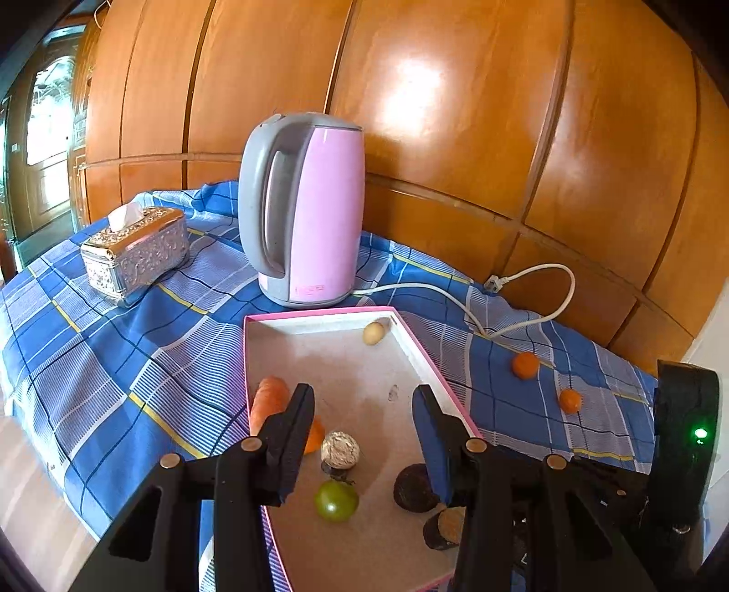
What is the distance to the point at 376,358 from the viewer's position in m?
0.318

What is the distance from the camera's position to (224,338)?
298 mm

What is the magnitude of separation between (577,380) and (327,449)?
425 mm

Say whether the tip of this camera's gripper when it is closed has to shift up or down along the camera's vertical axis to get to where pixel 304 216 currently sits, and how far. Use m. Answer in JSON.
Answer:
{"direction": "up", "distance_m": 0.146}

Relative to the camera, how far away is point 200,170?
52.8cm

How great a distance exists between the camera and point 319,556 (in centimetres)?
14.3

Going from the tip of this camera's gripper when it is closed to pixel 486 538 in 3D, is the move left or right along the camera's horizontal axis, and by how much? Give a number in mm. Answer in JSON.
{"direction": "right", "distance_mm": 28}

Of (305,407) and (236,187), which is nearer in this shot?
(305,407)

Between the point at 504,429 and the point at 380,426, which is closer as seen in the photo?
the point at 380,426

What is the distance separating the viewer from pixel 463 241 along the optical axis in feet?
1.578

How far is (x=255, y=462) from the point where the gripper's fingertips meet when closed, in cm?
6.9

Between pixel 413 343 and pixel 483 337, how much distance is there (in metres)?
0.144

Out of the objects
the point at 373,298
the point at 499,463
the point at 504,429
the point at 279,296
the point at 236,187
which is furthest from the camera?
the point at 236,187

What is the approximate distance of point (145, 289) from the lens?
326 mm

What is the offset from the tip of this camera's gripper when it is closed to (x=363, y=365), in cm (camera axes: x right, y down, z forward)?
(0.2, 1.8, 17.4)

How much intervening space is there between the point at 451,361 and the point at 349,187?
24.8 cm

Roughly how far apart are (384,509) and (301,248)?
278 millimetres

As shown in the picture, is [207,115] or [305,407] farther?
[207,115]

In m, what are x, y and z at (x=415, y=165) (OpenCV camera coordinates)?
(0.094, -0.264, 0.431)

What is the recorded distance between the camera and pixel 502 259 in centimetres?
47.7

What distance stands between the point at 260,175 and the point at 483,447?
0.254 meters

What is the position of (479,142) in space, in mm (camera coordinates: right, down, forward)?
(198, -295, 375)

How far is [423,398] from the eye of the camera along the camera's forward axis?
107mm

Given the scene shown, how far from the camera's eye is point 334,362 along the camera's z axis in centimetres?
30.0

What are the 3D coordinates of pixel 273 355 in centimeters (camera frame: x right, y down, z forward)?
(-9.5, 4.1, 28.8)

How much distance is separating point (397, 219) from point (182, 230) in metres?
0.381

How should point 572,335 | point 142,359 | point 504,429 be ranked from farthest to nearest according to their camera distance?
point 572,335, point 504,429, point 142,359
